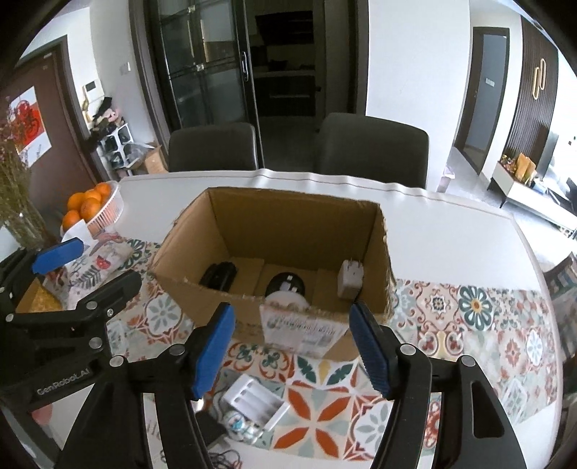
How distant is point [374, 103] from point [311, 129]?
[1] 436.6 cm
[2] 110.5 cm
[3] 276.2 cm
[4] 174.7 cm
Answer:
4
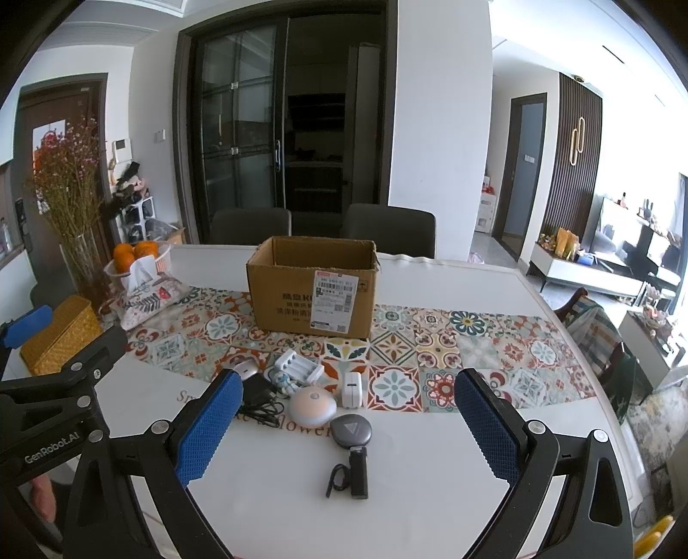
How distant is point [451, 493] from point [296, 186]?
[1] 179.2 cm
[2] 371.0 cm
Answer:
2
